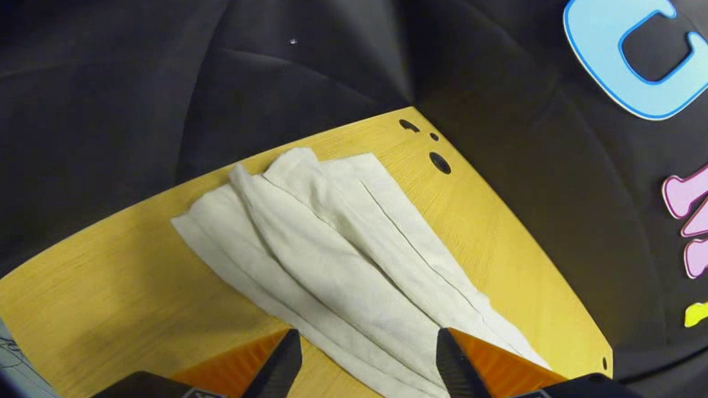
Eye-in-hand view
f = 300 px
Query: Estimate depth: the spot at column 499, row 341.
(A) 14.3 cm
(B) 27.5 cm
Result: B
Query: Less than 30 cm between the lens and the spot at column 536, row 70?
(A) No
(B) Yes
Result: A
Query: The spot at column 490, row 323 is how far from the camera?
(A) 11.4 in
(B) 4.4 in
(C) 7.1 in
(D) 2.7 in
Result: A
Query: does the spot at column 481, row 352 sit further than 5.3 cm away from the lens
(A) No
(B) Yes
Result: B
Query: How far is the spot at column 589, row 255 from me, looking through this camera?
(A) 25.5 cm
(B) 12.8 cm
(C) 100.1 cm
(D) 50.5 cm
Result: D
